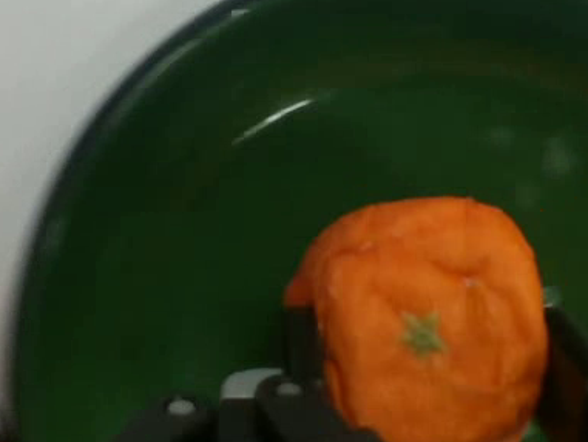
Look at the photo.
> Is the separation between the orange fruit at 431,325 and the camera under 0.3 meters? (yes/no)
yes
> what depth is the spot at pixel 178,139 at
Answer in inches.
10.1 inches
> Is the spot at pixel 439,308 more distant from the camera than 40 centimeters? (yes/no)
no
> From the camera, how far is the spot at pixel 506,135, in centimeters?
26.6 centimeters
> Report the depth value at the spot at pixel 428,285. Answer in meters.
0.173 meters
